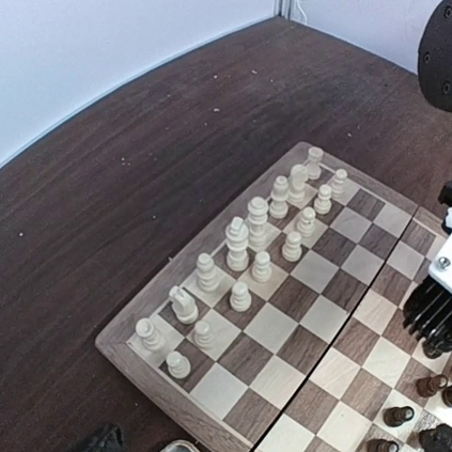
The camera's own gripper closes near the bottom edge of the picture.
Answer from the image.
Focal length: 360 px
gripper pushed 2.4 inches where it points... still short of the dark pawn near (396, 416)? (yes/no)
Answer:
yes
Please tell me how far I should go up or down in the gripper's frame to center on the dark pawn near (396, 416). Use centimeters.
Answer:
down 9.8 centimeters
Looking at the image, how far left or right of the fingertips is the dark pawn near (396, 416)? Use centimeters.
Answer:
right 8.2 centimeters
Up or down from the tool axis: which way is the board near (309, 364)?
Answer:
down
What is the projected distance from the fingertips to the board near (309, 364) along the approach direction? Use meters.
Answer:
0.138 meters
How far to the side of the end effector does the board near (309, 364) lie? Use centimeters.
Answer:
right 2.4 centimeters
